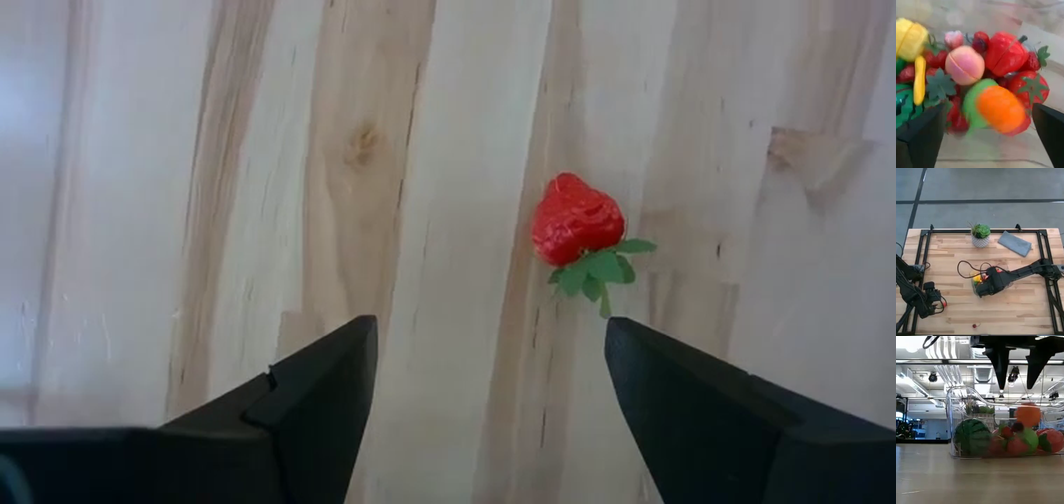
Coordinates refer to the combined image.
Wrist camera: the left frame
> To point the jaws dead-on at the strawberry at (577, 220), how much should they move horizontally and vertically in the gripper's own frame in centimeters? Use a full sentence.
Move the gripper 3.2 centimeters to the right and 1.4 centimeters up.
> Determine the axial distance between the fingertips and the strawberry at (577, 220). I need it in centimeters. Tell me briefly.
Estimated 5.2 centimeters.
